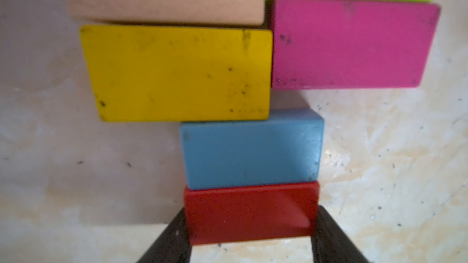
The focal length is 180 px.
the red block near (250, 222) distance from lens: 83 millimeters
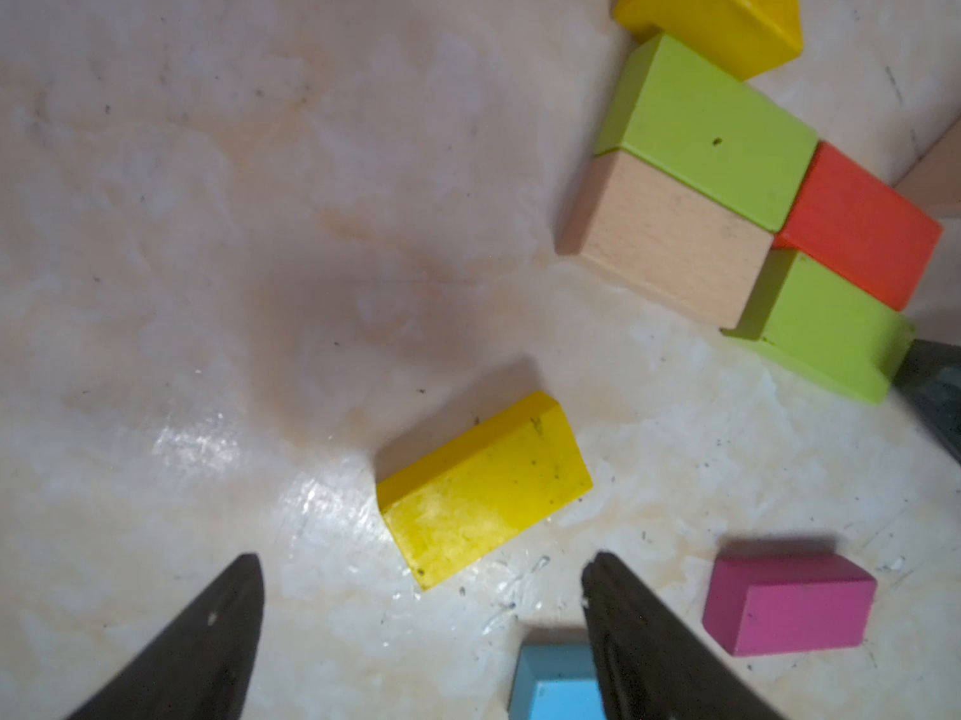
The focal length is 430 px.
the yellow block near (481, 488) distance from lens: 126 millimeters
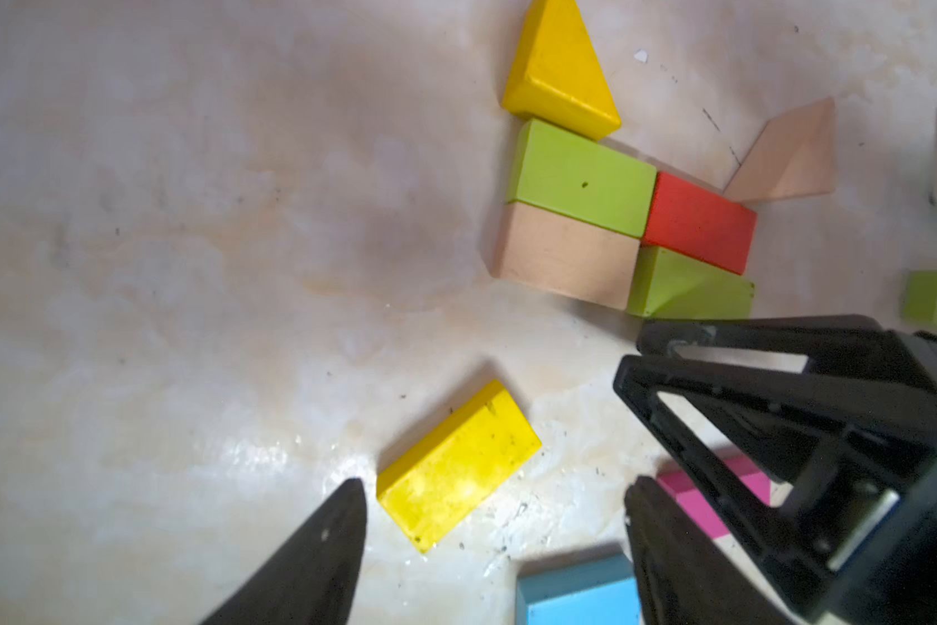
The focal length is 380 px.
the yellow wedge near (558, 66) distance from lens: 131 millimeters
